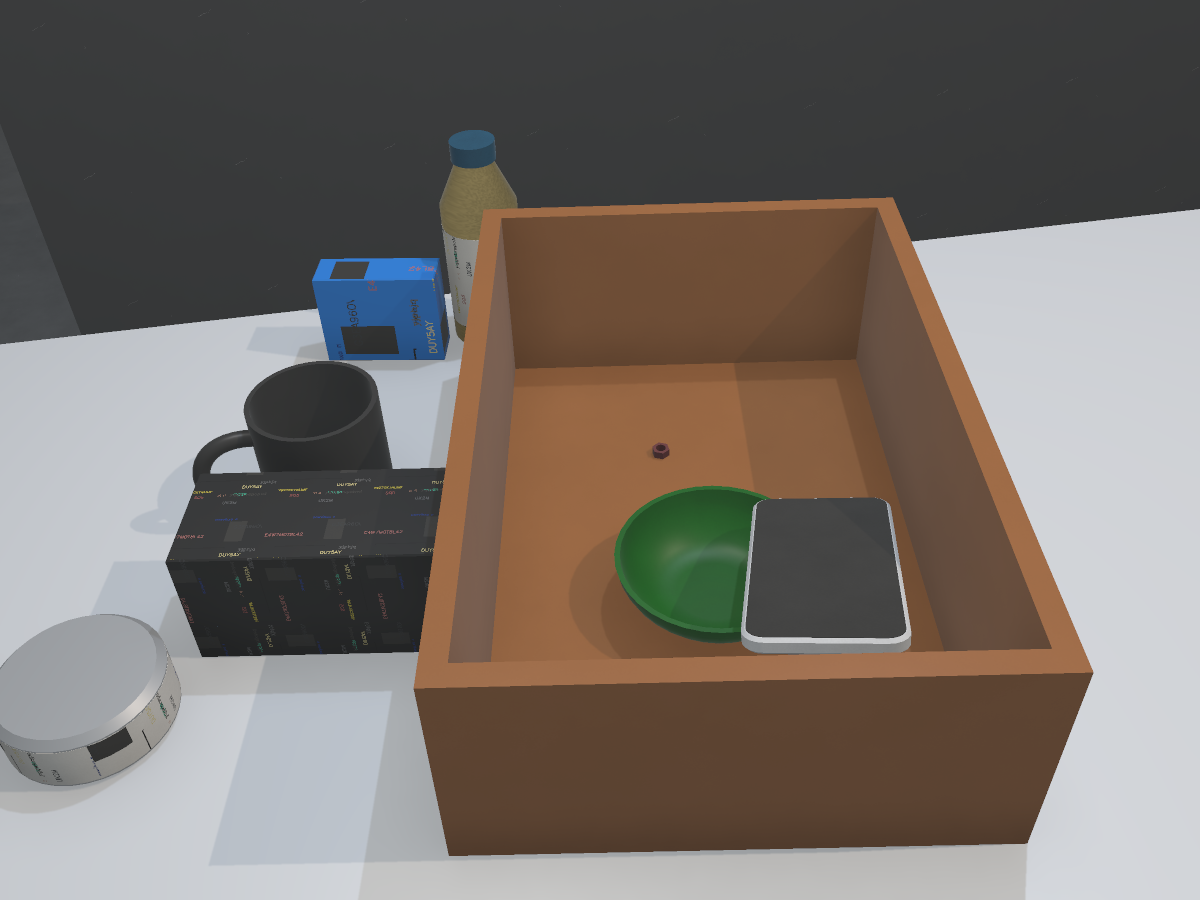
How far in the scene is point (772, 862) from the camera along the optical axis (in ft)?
1.681

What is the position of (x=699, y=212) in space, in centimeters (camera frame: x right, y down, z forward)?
(6.2, -14.9, 72.2)

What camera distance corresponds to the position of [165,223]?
114.3 centimetres

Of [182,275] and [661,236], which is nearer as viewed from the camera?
[661,236]

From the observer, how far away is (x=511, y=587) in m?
0.640

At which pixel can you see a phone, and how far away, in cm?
(824, 579), 54.1 cm

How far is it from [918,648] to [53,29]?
90.1cm

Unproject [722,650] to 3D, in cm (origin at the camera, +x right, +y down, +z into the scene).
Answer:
(6.4, 10.5, 60.2)

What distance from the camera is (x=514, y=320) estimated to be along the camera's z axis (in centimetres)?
77.3

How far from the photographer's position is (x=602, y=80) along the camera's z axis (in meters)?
1.123

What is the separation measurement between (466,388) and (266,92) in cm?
62.5

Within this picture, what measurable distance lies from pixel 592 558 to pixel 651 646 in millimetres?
73

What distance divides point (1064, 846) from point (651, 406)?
36.6 centimetres

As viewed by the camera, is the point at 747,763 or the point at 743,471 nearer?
the point at 747,763

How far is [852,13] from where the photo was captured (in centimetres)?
112.2

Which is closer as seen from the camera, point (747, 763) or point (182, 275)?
point (747, 763)

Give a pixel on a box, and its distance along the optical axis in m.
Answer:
(307, 561), 0.565 m

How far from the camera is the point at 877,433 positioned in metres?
0.734

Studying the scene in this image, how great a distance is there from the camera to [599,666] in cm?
44.8
